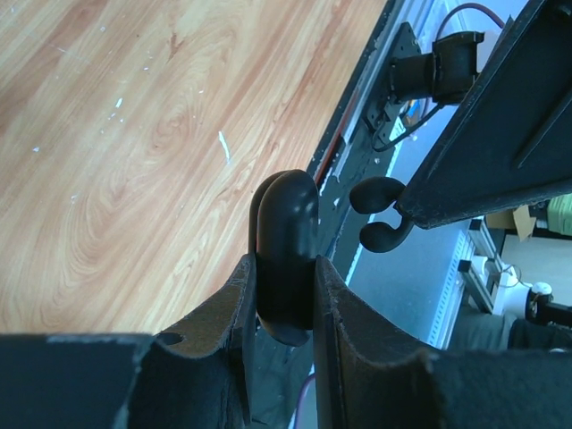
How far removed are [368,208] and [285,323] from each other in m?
0.050

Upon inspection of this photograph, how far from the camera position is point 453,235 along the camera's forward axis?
82.7 centimetres

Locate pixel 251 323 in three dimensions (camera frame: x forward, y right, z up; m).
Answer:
(0.111, -0.010, -0.032)

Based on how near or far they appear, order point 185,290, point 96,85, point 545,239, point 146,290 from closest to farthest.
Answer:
point 96,85 < point 146,290 < point 185,290 < point 545,239

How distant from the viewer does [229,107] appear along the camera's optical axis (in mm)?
382

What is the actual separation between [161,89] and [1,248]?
16.9 centimetres

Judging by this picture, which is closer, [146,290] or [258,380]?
[146,290]

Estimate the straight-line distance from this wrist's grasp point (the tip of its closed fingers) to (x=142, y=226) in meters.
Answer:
0.215

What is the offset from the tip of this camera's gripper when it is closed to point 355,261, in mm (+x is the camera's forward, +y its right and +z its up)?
(407, 99, -49)

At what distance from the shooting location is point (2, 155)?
9.96 inches

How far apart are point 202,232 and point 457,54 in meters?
0.387

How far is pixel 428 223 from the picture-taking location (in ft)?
0.412

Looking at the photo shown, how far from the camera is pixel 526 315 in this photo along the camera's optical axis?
997mm

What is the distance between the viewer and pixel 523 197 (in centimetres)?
11.5

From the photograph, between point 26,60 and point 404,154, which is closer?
point 26,60

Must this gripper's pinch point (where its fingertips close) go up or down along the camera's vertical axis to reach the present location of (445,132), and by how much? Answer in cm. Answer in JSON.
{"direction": "up", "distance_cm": 4.4}

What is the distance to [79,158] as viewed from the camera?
286 millimetres

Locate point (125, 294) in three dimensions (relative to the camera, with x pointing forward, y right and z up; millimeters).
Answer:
(319, -133, -66)

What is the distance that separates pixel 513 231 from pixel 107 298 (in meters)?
4.046

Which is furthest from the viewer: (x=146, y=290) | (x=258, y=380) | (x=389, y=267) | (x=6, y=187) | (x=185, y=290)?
(x=389, y=267)

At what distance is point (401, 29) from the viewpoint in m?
0.596

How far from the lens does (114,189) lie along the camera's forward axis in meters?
0.308

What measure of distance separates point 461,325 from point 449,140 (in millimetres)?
913

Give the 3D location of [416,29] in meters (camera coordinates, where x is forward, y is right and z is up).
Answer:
(0.639, 0.218, 0.308)

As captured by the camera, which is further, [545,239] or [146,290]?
[545,239]

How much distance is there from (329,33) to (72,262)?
39.1 cm

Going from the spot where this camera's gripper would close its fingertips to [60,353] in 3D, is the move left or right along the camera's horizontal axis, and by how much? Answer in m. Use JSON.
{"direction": "left", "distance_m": 0.020}
